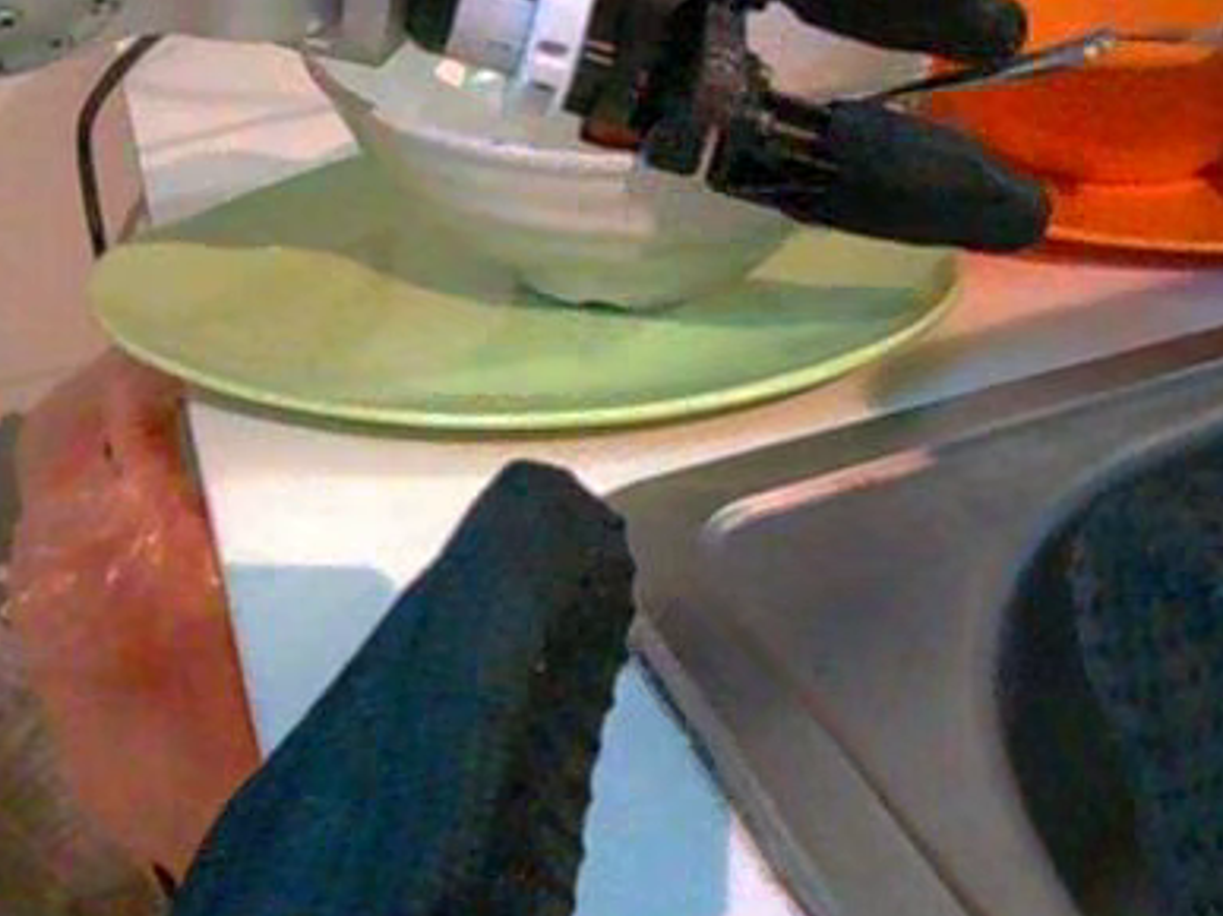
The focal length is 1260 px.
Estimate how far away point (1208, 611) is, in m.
0.082
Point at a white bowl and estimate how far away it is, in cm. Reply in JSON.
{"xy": [595, 225], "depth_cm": 29.8}
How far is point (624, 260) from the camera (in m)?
0.313
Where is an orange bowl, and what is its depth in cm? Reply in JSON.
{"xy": [1155, 112], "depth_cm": 38.7}
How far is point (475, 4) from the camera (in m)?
0.254
